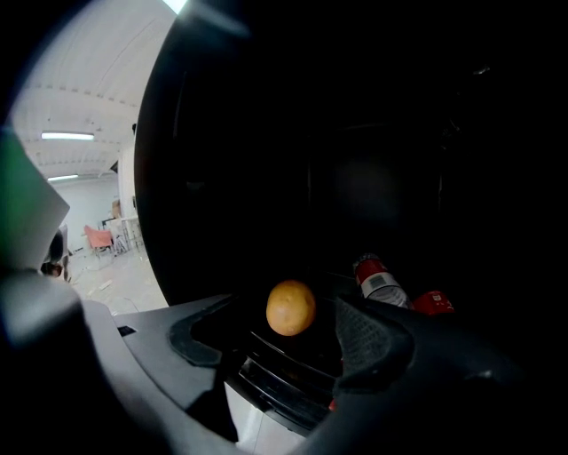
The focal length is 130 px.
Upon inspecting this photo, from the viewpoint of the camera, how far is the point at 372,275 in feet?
0.638

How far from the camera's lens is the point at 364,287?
0.625 feet

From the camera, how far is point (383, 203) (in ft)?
0.790

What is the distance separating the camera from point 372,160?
0.235 metres

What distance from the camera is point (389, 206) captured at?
0.236m

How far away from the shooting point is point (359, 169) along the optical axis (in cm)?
25.3

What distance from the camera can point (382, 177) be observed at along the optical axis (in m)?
0.231

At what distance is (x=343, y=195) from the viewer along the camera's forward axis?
28.4cm
